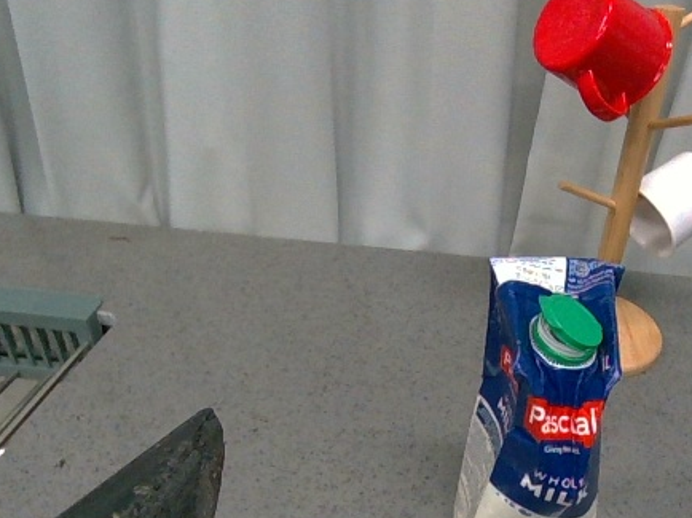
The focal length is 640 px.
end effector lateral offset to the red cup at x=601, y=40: right: 103 millimeters
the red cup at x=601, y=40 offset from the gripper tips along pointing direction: 360 millimeters
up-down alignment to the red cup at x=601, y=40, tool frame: up: 18 millimeters
